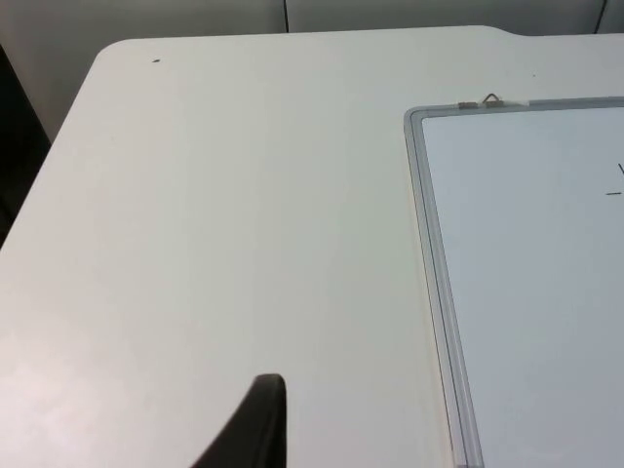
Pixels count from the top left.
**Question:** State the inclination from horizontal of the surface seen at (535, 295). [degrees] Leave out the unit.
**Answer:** 2

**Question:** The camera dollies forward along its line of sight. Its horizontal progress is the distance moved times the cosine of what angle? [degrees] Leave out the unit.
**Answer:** 46

